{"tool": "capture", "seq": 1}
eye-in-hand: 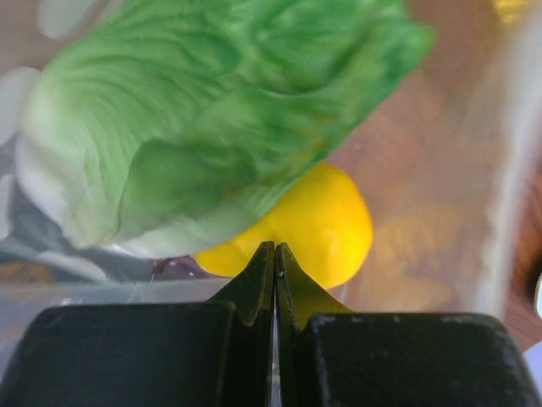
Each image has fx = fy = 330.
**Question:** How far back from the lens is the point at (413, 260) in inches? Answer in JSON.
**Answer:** {"result_in": 15}

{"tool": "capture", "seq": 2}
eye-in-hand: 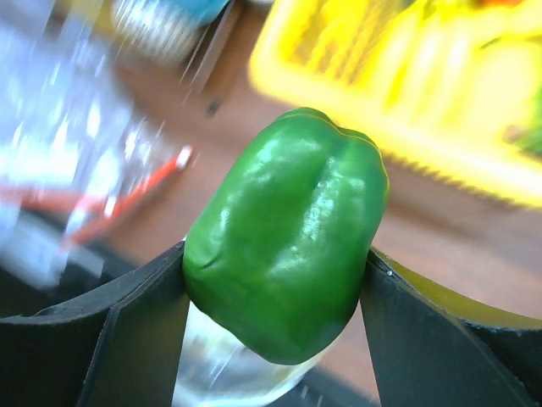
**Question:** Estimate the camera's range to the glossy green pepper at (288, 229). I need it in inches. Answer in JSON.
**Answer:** {"result_in": 4}

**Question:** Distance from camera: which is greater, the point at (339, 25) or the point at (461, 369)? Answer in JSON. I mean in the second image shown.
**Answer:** {"result": "point at (339, 25)"}

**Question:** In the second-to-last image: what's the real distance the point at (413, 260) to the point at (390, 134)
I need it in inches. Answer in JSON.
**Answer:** {"result_in": 6}

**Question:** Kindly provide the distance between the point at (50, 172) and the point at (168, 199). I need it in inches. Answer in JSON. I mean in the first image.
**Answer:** {"result_in": 2}

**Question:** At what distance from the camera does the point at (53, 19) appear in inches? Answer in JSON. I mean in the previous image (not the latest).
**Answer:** {"result_in": 9}

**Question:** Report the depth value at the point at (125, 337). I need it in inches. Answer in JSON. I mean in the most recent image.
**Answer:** {"result_in": 3}

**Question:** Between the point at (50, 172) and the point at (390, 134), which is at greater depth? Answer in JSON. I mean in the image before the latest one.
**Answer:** {"result": "point at (390, 134)"}

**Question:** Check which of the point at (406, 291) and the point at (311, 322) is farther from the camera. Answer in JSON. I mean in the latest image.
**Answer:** {"result": "point at (311, 322)"}

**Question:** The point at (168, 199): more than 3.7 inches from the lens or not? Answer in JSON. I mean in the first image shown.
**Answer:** {"result": true}

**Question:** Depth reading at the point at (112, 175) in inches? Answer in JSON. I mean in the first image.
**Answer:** {"result_in": 5}

